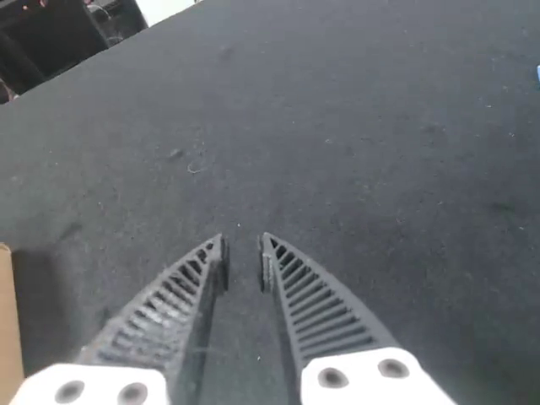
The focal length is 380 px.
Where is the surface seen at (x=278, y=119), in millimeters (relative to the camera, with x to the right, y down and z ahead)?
(10, -57, 275)

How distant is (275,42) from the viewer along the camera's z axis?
1.060 ft

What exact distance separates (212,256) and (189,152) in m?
0.168

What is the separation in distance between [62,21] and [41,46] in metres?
0.099

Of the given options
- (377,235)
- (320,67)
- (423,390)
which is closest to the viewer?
(423,390)

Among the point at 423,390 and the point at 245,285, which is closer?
the point at 423,390

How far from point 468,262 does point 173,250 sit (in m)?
0.164

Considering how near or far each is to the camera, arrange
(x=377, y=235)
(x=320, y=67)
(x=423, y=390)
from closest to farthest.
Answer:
1. (x=423, y=390)
2. (x=377, y=235)
3. (x=320, y=67)

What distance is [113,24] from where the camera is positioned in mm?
1304

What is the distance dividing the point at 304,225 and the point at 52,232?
0.176m

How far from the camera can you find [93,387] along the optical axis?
0.244 ft

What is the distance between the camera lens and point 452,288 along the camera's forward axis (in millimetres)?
186

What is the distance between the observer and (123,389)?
0.074 m

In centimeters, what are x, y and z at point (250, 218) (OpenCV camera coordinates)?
(-0.9, 1.2, 23.5)

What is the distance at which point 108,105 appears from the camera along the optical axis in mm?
331

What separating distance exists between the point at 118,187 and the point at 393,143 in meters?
0.191

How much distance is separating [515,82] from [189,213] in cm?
22.4

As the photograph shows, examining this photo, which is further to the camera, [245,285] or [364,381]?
[245,285]

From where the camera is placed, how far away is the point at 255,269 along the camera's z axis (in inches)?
8.51

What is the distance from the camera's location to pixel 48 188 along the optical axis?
29.3cm

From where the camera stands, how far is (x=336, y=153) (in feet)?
0.808

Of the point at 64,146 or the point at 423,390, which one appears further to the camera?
the point at 64,146

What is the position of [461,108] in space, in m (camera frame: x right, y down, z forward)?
(0.124, -0.057, 0.242)
